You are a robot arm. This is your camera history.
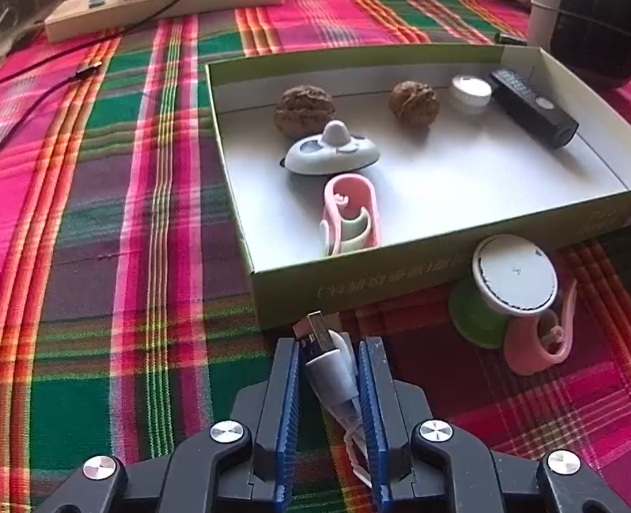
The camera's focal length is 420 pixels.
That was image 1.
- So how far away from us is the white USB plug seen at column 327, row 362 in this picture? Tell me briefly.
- Estimated at 4.4 in.
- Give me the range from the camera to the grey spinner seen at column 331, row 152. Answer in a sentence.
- The grey spinner seen at column 331, row 152 sits about 7.1 in away.
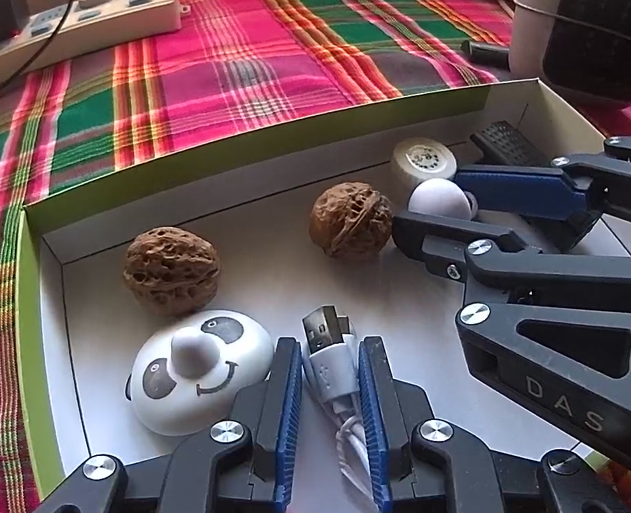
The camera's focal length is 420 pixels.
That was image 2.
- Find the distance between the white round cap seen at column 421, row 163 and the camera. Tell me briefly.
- 6.3 in.
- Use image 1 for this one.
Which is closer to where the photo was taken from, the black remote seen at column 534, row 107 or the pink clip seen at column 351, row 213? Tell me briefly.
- The pink clip, by the look of it.
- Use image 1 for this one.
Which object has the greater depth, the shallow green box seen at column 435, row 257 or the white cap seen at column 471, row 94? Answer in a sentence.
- The farther one is the white cap.
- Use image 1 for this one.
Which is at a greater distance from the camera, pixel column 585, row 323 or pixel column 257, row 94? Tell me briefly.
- Farther: pixel column 257, row 94
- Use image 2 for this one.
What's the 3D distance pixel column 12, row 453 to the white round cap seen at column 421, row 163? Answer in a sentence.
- They're about 7.4 in apart.
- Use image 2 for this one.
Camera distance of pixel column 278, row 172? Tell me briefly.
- Close to 6.4 in.
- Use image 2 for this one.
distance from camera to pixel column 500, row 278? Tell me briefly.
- Somewhere near 3.9 in.
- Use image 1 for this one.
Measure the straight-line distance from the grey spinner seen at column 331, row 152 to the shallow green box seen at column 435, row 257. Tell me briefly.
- Roughly 2.7 in in a straight line.
